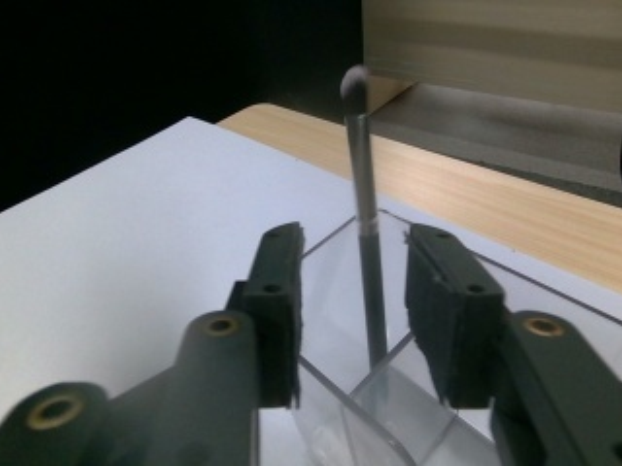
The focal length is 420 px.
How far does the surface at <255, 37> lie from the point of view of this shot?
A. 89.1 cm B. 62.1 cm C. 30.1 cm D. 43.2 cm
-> A.
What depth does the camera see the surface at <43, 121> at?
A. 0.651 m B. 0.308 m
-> A.
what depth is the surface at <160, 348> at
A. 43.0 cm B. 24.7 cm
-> B.
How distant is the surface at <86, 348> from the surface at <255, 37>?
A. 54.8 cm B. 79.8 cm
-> B.
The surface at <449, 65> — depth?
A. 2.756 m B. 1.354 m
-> B.
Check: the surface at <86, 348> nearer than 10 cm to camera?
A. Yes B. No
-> B.
